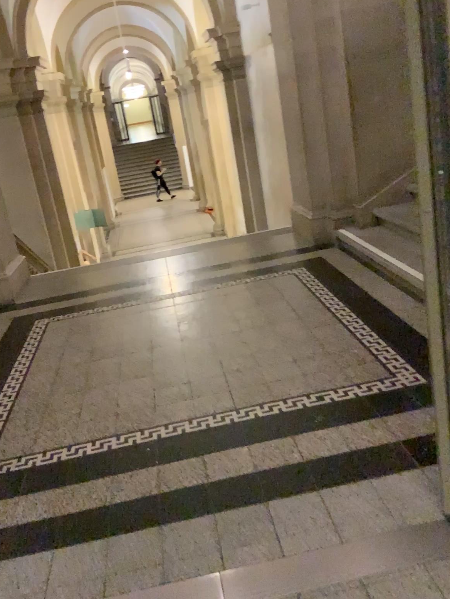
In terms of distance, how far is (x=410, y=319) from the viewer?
12.2 ft

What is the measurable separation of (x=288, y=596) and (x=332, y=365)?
5.20 feet

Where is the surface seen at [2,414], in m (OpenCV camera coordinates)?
(-1.22, 0.63, 3.39)

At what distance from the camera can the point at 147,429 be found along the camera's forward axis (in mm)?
3013

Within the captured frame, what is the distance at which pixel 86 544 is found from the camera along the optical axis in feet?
7.48

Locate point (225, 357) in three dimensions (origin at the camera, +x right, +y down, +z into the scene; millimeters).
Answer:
(2, 341, 3672)

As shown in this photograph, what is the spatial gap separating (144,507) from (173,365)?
4.28 feet

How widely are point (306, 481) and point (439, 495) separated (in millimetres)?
509

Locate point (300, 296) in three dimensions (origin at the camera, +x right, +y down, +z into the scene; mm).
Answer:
(548, -24, 4482)

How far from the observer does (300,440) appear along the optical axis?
8.90 feet

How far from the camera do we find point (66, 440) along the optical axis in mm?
3023

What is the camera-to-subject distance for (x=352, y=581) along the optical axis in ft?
6.34

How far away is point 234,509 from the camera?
7.67 ft

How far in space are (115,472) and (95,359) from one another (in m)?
1.34

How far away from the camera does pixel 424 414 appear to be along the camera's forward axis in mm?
2733

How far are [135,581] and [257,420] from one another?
3.39ft

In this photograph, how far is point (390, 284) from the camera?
429cm
